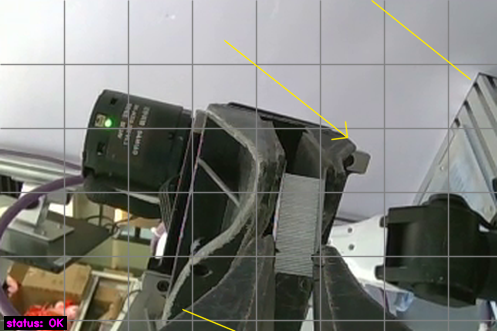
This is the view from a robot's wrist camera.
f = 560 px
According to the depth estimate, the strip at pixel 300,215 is fifteen centimetres from the camera.
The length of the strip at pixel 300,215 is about three centimetres.
